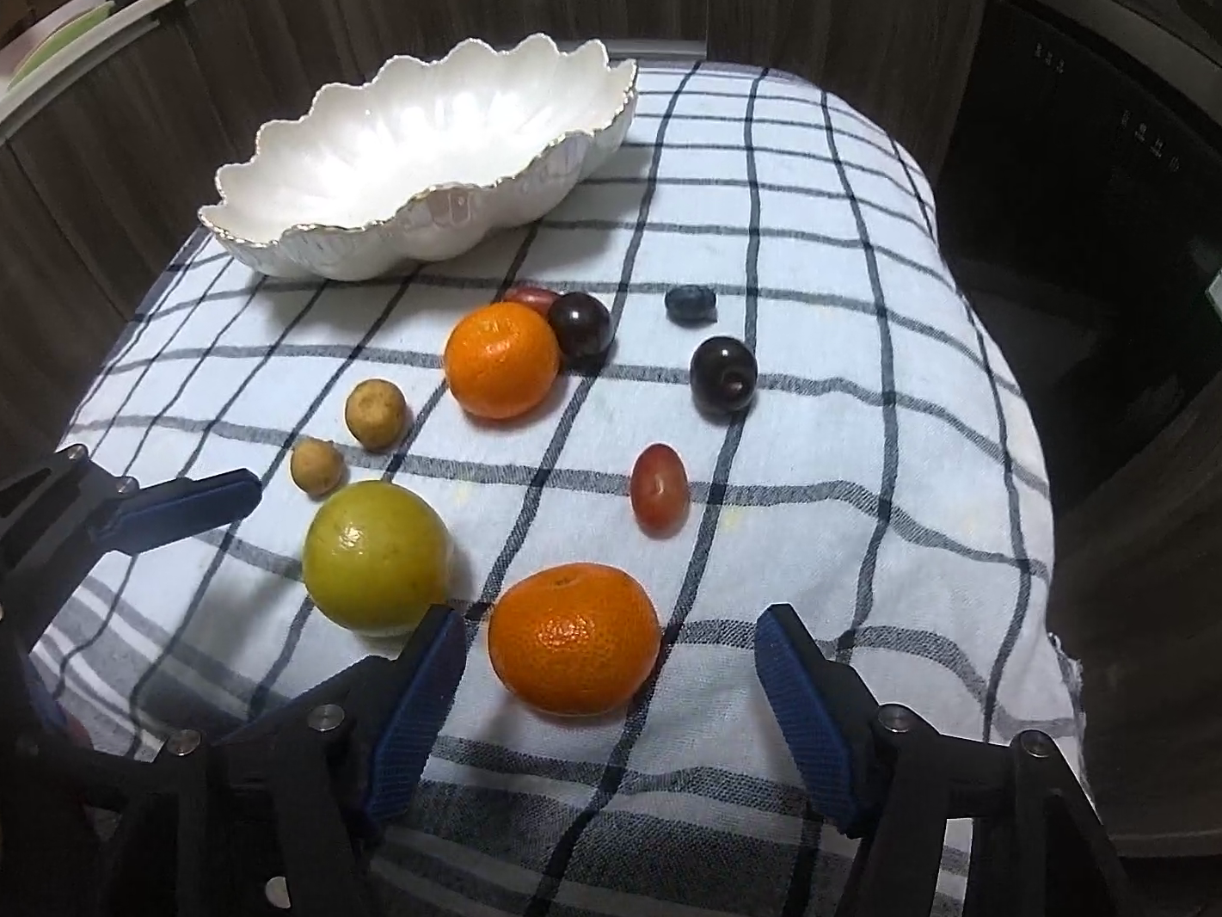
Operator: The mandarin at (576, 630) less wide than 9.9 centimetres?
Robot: yes
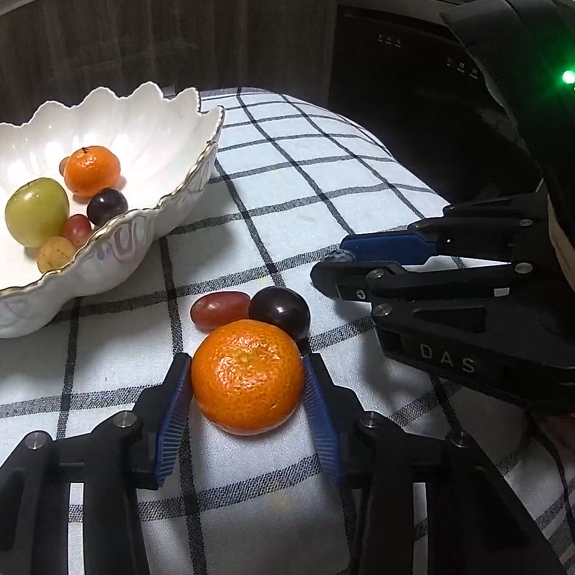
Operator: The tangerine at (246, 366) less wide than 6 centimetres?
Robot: yes
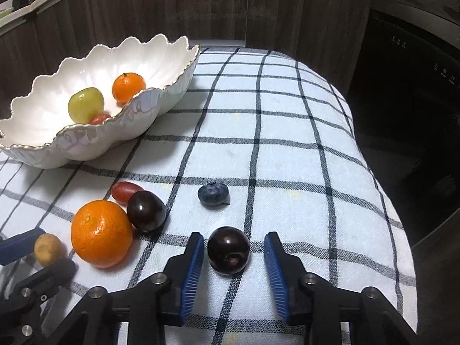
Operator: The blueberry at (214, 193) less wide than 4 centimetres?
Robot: yes
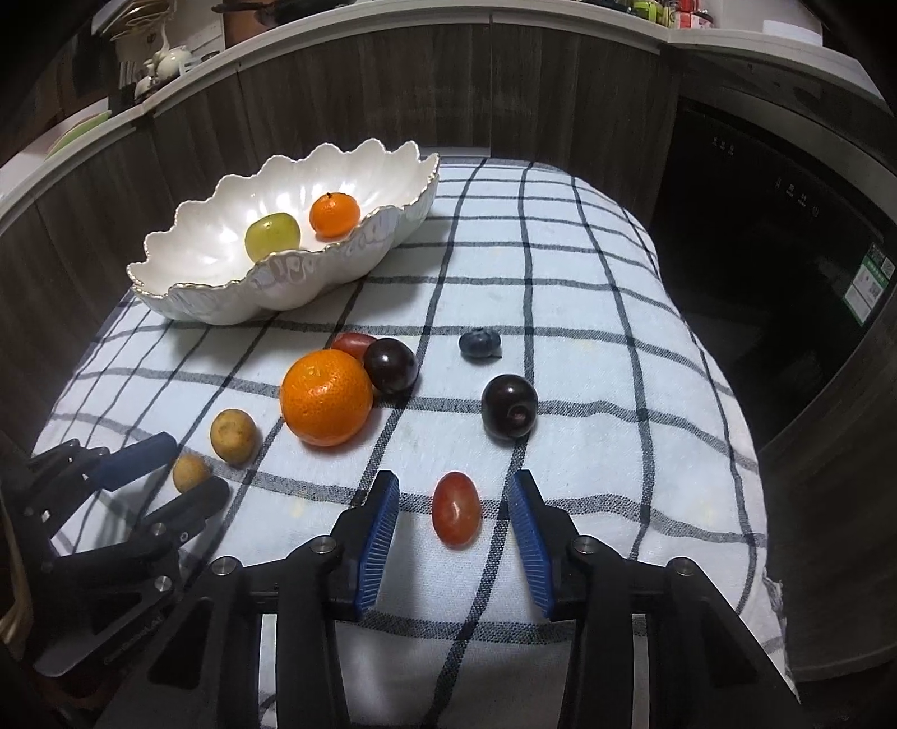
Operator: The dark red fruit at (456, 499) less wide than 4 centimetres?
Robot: yes
